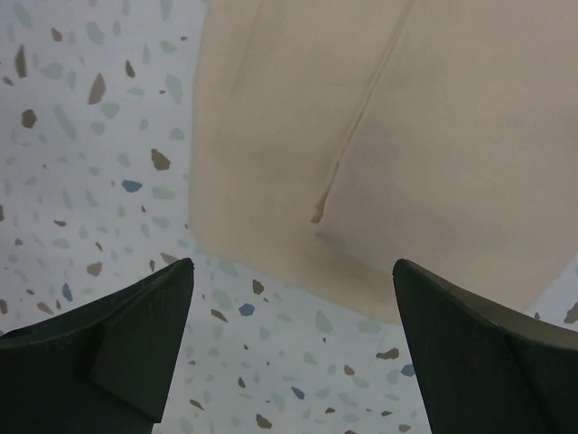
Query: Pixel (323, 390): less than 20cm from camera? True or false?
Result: false
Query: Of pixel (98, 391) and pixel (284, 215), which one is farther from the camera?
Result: pixel (284, 215)
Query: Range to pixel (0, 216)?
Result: roughly 35.2cm
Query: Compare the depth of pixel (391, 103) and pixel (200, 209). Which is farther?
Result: pixel (200, 209)
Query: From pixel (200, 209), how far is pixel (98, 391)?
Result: roughly 17.3cm
